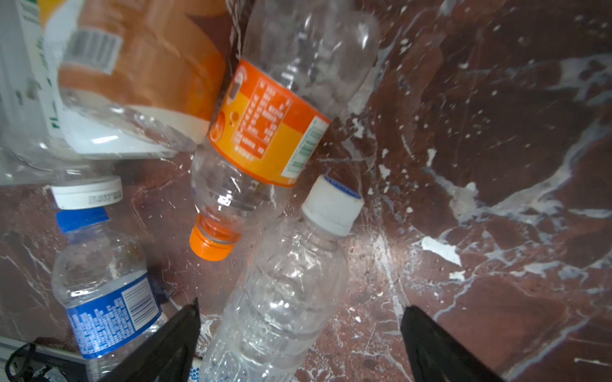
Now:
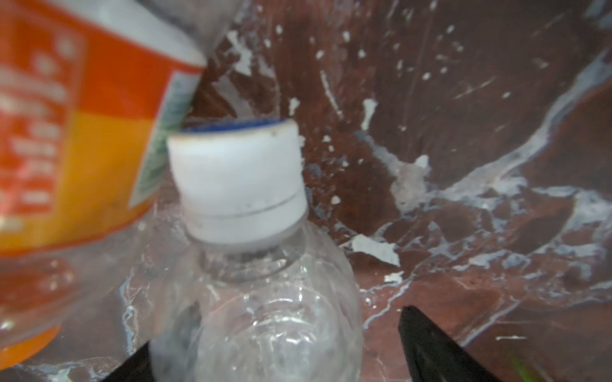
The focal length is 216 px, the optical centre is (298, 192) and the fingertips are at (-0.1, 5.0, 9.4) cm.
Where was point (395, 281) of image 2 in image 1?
[459, 279]
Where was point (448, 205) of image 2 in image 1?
[496, 219]
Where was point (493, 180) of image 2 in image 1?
[532, 201]
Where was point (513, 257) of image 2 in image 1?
[568, 269]
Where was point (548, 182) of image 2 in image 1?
[582, 206]
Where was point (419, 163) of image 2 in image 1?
[469, 187]
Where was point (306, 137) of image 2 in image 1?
[391, 169]
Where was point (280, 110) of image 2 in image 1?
[376, 155]
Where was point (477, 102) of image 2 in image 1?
[506, 150]
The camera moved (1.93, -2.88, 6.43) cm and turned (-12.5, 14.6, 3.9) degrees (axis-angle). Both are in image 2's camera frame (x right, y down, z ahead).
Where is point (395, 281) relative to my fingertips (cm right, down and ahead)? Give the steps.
Same point in image 1: (459, 279)
Lens distortion: small
With the camera's turn undone = (459, 279) rotated by (12.5, -14.6, -3.9) degrees = (383, 213)
Parallax in y = 213 - 281 = -68 px
Pixels from centre = 213 - 192 = 21 px
Depth = (focal length * move down - pixels from centre * move ahead) / parallax = (216 * (-2.88) - 21 * 6.43) / (-68) = (-622.08 - 135.03) / (-68) = -757.11 / (-68) = 11.1 cm
Right of the camera ≈ 5.0 cm
Down from the camera ≈ 4.3 cm
From the fingertips = (right, down, depth) - fingertips = (5.0, 4.3, 11.1) - (-0.1, 5.0, 9.4) = (5.1, -0.7, 1.7) cm
Between the fingers? no
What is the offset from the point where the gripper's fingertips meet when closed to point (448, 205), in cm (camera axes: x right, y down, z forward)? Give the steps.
Same point in image 1: (496, 219)
Lens distortion: small
With the camera's turn undone = (496, 219) rotated by (12.5, -14.6, -3.9) degrees = (412, 161)
Parallax in y = 161 - 205 = -44 px
Pixels from centre = 161 - 192 = -31 px
Depth = (focal length * move down - pixels from centre * move ahead) / parallax = (216 * (-2.88) - (-31) * 6.43) / (-44) = (-622.08 - (-199.33)) / (-44) = -422.75 / (-44) = 9.6 cm
Right of the camera = (x - centre x) * depth / focal length = (448 - 298) * 9.6 / 216 = 6.7 cm
Down from the camera = (y - centre y) * depth / focal length = (205 - 192) * 9.6 / 216 = 0.6 cm
From the fingertips = (right, down, depth) - fingertips = (6.7, 0.6, 9.6) - (-0.1, 5.0, 9.4) = (6.8, -4.4, 0.2) cm
Between the fingers? no
